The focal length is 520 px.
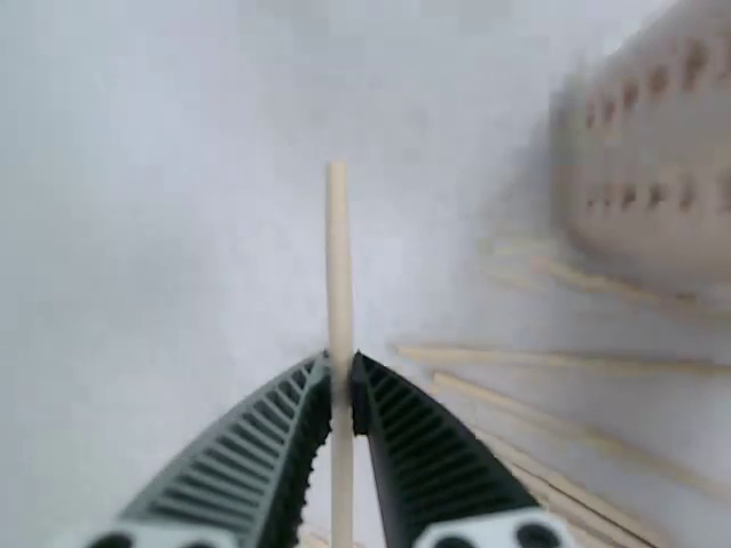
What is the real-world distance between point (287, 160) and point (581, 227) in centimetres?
11.5

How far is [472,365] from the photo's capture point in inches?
8.54

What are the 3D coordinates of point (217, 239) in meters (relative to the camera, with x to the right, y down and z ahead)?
(-0.061, -0.014, 0.214)

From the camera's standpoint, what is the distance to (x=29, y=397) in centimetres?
23.7

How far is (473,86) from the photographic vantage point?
7.60 inches

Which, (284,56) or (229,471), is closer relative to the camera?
(229,471)

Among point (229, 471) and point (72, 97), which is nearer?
point (229, 471)

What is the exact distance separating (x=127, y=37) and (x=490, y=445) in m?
0.219

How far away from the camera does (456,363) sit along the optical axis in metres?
0.217

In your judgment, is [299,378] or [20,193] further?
[20,193]

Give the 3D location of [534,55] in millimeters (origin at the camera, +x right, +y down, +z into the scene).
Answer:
(61, -79, 190)

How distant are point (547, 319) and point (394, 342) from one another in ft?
0.203

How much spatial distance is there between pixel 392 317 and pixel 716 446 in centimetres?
14.5

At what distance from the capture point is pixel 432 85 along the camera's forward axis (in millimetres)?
194

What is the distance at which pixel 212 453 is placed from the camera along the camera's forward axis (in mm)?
99

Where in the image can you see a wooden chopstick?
(337, 253)

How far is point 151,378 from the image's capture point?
0.230 meters

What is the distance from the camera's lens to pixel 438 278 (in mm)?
212
